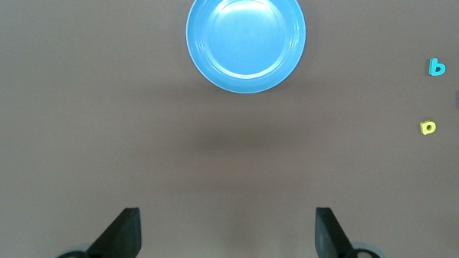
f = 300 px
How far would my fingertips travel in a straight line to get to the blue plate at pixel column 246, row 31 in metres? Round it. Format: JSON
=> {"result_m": 0.39}
